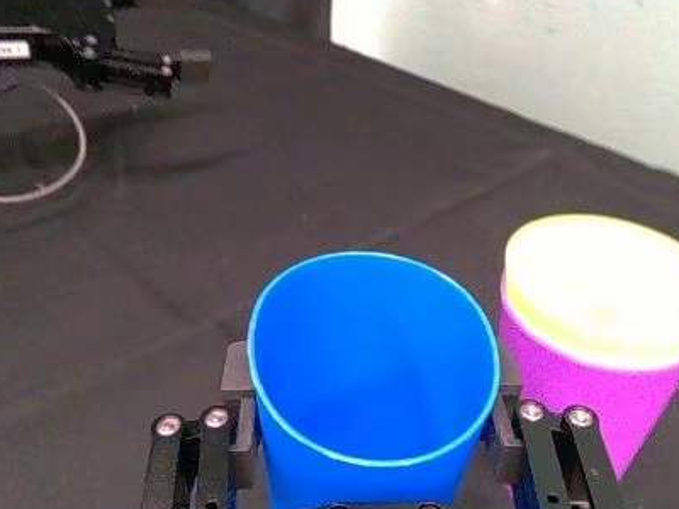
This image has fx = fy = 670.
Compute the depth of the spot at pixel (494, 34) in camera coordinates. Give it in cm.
87.0 cm.

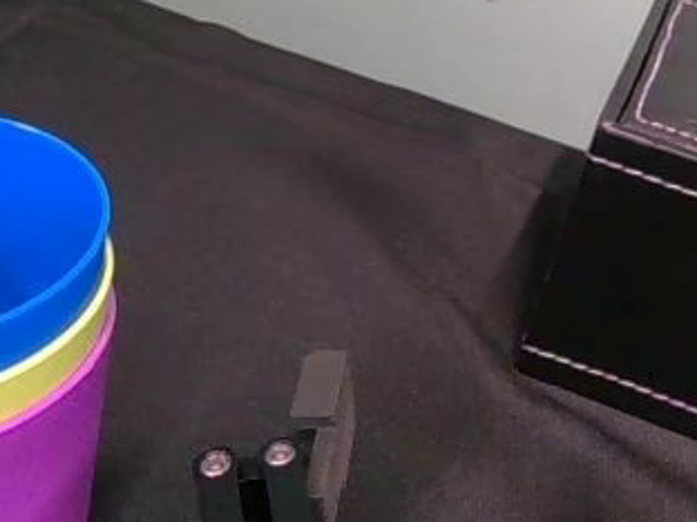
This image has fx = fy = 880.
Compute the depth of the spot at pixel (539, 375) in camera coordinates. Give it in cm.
28.0 cm.

